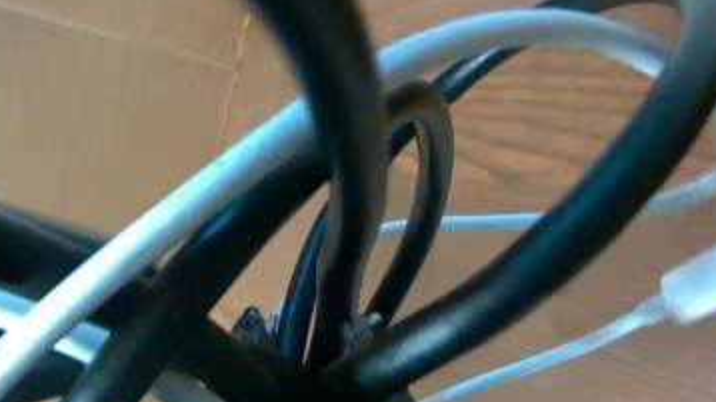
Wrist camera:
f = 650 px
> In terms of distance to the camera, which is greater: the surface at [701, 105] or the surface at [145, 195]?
The surface at [145, 195].
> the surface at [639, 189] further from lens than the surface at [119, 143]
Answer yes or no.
No.
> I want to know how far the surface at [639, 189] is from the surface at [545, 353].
29.8 cm.
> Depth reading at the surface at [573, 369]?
34.7 cm.
